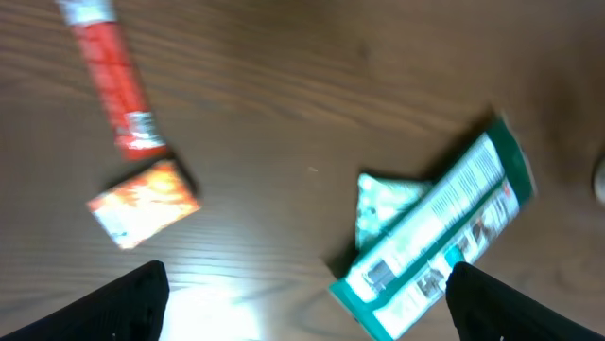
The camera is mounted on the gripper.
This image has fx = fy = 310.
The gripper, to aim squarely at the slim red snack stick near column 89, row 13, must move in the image up.
